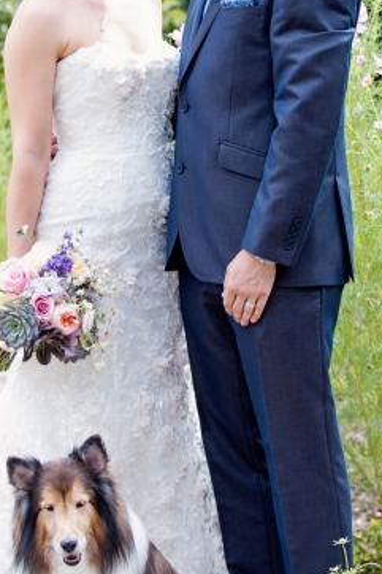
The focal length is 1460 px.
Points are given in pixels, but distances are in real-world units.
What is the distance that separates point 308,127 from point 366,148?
96 centimetres

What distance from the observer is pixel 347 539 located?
328 cm

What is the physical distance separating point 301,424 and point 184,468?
474 millimetres

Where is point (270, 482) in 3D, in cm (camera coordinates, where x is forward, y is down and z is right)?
(351, 46, 19)

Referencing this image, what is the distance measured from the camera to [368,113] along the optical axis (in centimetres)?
397

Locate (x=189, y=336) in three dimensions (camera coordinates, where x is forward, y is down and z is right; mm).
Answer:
(3477, 117, -4)

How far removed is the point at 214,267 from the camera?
10.7ft

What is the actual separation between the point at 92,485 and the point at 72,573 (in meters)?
0.17

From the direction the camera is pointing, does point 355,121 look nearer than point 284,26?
No

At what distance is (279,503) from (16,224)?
0.89 m

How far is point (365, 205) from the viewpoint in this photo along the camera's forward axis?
153 inches

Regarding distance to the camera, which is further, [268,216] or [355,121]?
[355,121]

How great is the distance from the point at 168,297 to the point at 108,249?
21 cm

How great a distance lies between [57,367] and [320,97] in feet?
3.06

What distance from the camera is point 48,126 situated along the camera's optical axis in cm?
342

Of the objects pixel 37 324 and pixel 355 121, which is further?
pixel 355 121

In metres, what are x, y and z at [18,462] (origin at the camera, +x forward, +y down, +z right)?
(2.96, 0.35, -0.35)

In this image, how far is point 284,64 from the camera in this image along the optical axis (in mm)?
3035

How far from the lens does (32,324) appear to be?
10.5 ft

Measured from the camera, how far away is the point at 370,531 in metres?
4.04

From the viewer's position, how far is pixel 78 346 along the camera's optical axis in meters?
3.28
